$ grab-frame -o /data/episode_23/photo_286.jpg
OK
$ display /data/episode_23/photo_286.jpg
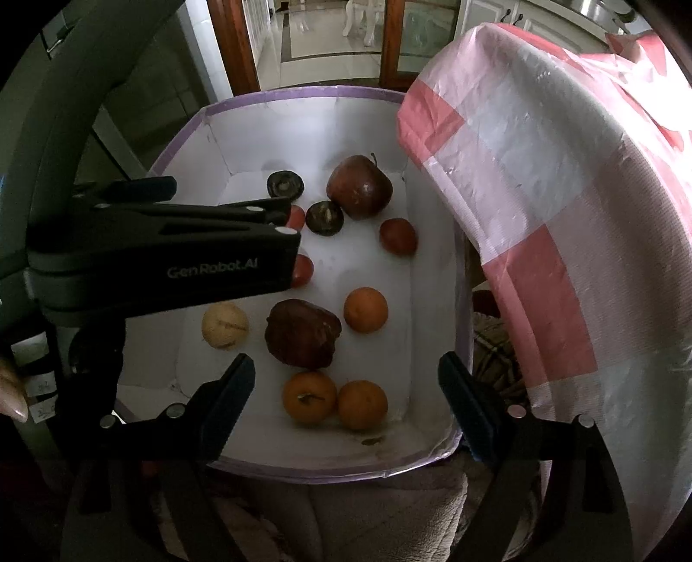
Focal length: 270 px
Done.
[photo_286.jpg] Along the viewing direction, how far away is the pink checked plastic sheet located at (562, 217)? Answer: Maybe 69 millimetres.
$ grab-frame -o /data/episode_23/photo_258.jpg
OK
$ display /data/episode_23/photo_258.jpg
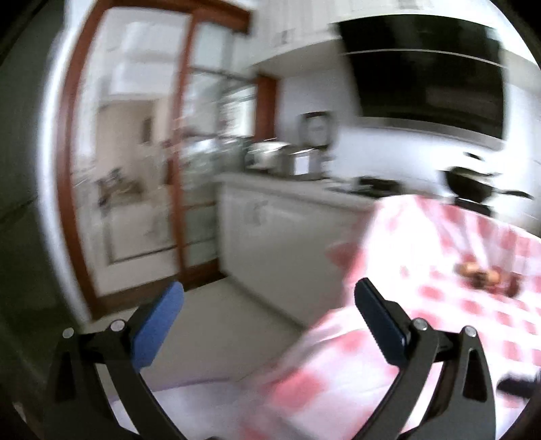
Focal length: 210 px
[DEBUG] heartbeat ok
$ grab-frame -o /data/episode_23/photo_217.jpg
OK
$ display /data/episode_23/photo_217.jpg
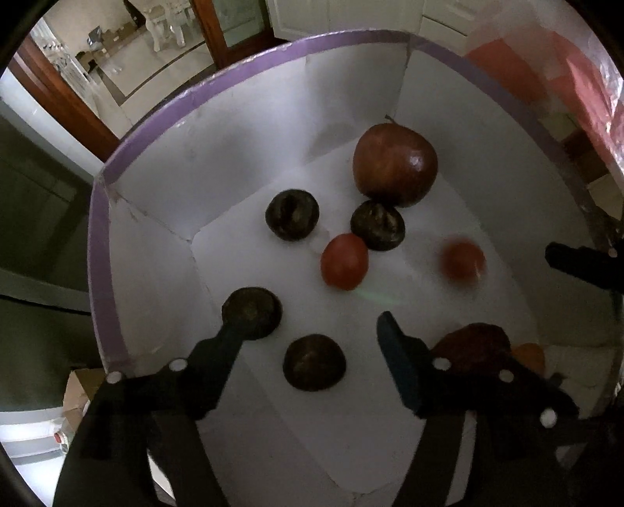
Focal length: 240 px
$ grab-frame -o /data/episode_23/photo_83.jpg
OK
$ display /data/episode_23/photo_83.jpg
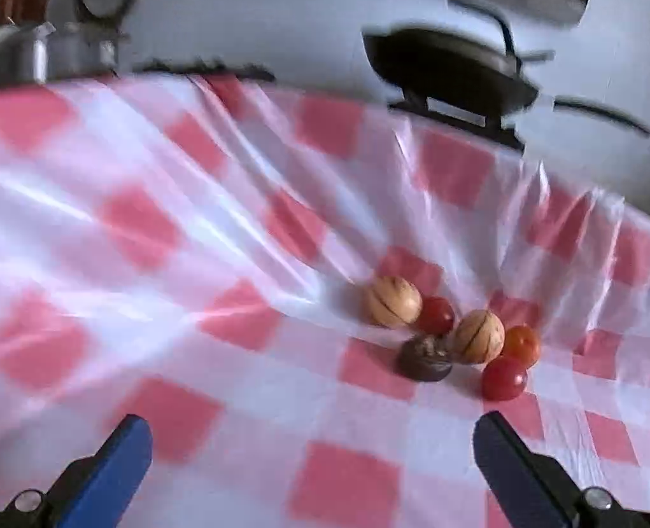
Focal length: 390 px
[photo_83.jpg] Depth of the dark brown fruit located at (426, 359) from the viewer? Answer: Depth: 274 millimetres.
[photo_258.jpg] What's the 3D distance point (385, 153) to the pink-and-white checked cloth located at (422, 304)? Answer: I get 991 millimetres.
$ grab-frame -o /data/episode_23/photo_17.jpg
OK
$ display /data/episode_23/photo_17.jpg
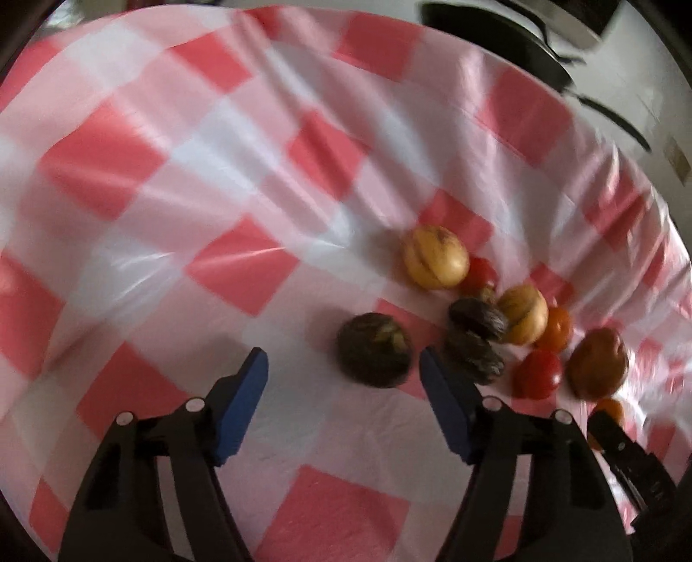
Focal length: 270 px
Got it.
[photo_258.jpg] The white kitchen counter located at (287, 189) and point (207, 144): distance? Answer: Looks like 812 millimetres.
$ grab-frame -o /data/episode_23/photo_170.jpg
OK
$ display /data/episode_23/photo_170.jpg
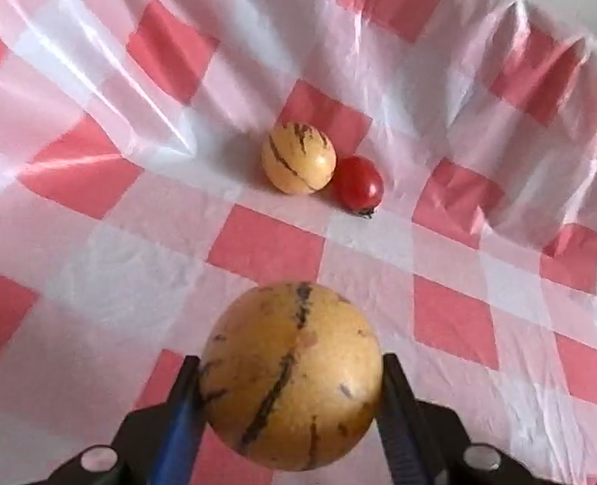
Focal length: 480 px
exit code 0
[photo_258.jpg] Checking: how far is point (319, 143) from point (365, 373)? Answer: Approximately 1268 millimetres.
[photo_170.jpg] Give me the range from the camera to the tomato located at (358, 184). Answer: That's 302 millimetres.
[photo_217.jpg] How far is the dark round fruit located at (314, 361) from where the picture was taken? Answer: Its depth is about 150 millimetres.
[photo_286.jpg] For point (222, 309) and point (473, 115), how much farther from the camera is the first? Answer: That's about 136 millimetres.
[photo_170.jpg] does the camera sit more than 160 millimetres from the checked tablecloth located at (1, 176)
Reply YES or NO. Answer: YES
